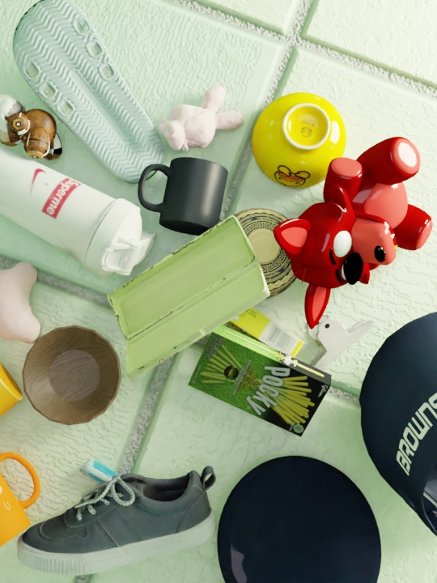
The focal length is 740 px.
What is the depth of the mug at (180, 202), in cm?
89.1
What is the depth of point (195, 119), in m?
0.90
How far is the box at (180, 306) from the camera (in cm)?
85.0
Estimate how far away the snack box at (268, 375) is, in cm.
87.3
